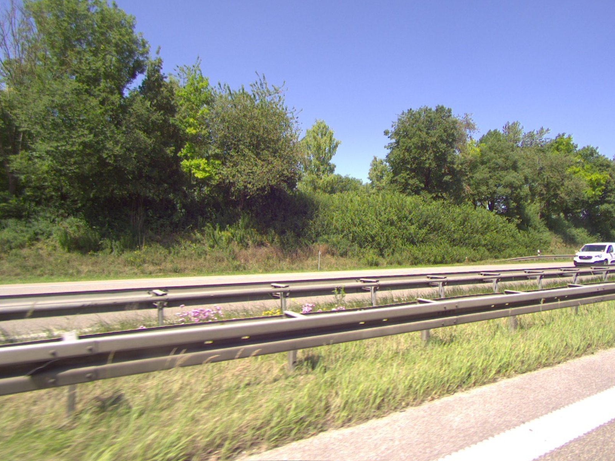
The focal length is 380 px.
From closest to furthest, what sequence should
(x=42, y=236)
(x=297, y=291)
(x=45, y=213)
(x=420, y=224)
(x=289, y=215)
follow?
(x=297, y=291) → (x=42, y=236) → (x=45, y=213) → (x=289, y=215) → (x=420, y=224)

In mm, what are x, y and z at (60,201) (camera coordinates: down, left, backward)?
(-1918, 16831, -25161)

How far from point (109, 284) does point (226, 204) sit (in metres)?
20.2

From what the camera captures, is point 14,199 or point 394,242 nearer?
point 14,199

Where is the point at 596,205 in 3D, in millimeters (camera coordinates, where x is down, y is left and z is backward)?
(-3615, -42900, -58302)

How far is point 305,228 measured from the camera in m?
32.6

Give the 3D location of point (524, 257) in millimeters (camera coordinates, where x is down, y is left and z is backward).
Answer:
(2769, -23325, -41876)

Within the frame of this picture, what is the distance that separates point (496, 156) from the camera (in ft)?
173

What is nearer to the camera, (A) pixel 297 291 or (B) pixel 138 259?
(A) pixel 297 291

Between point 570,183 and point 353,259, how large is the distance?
37207 millimetres

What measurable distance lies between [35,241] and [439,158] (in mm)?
39032

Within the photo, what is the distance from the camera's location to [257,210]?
32.9 metres

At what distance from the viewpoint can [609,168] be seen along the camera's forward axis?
2398 inches

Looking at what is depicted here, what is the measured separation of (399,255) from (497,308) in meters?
30.6

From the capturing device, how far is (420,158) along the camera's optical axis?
45.4 m

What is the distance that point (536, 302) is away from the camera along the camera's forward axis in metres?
5.65

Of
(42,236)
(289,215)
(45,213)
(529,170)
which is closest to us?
(42,236)

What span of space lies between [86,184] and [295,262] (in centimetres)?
1572

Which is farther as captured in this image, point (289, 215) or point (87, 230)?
point (289, 215)

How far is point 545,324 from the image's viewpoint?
5865 mm

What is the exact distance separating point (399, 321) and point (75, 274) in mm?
21657

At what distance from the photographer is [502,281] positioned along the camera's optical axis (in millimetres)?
11013

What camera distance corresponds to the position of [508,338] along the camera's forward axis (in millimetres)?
4871
